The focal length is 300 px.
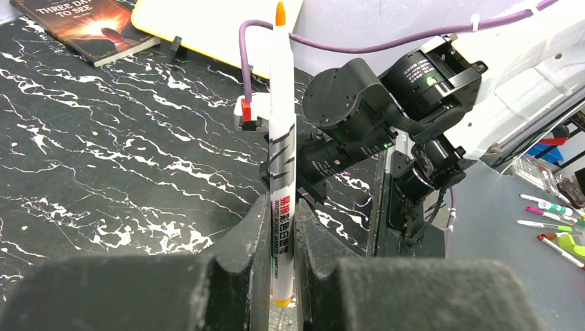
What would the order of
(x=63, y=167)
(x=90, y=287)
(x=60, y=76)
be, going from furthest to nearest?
(x=60, y=76) > (x=63, y=167) > (x=90, y=287)

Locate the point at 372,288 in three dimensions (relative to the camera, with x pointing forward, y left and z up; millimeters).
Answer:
(32, -9, -13)

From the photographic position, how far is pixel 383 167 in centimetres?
59.3

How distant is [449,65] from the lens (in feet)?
0.955

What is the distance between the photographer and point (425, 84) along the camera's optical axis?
28.5cm

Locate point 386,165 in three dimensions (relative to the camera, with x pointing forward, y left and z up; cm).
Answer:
(59.7, -19.9, 0.5)

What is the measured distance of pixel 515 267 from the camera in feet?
1.801

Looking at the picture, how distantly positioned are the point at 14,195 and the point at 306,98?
356mm

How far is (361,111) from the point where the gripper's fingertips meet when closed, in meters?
0.149

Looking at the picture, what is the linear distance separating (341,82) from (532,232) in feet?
2.105

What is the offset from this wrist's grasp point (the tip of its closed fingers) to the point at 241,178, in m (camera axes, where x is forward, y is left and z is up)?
(0.316, 0.070, 0.002)

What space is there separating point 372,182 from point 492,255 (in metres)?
0.259

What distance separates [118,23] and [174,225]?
440mm

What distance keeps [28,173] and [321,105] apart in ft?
1.211

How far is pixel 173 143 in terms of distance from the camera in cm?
46.3

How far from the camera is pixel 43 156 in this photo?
0.382 m

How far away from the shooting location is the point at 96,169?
0.396 meters

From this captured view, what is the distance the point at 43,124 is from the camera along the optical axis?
410 millimetres

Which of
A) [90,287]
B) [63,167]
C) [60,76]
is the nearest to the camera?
[90,287]

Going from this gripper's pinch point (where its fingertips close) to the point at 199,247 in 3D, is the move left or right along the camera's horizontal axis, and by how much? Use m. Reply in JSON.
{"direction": "left", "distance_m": 0.109}

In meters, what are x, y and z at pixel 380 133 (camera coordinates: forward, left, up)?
(0.307, -0.096, 0.036)

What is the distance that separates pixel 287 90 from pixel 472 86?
252mm

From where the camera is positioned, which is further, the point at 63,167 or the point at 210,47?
the point at 210,47

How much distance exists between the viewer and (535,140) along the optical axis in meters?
0.678

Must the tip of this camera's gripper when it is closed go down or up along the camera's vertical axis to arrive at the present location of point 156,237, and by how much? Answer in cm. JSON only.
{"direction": "down", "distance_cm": 6.7}

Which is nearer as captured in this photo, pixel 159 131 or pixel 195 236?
pixel 195 236

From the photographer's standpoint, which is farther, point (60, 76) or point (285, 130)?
point (60, 76)
